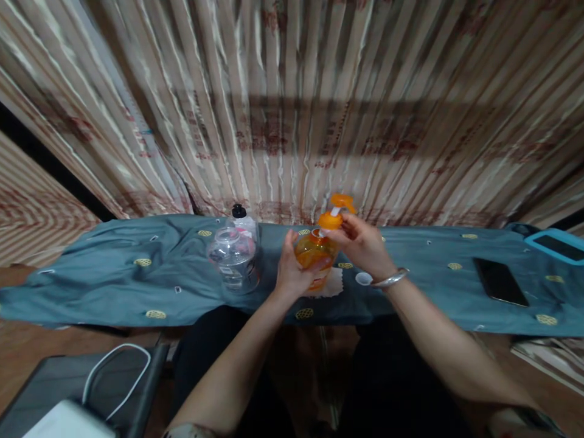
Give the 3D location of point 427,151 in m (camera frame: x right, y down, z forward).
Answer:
(0.608, -0.400, 0.902)

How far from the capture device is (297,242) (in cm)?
34.4

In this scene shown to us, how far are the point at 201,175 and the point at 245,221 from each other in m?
0.71

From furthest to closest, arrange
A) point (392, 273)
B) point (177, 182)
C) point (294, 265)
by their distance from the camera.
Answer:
point (177, 182), point (294, 265), point (392, 273)

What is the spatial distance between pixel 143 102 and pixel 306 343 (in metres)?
1.34

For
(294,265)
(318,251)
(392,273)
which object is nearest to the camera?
(392,273)

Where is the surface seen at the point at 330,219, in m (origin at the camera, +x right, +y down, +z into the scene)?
(0.057, 0.001, 0.288)

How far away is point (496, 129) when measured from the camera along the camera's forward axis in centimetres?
85.4

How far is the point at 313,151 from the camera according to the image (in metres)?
0.90

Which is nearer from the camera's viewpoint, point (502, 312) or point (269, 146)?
point (502, 312)

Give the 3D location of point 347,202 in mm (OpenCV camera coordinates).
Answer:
(74, -28, 262)

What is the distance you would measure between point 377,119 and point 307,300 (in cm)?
91.9

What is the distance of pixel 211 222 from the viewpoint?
0.65 meters

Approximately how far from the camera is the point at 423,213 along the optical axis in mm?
1142

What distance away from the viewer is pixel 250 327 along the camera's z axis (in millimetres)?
266

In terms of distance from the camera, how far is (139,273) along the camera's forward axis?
1.503 ft

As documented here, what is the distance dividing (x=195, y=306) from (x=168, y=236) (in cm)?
28.2

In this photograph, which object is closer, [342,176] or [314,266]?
[314,266]

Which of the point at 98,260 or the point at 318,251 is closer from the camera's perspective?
the point at 318,251

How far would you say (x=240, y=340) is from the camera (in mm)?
257

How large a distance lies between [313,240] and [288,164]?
0.75m

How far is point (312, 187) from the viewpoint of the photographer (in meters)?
1.04

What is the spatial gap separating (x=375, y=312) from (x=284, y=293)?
0.854 ft
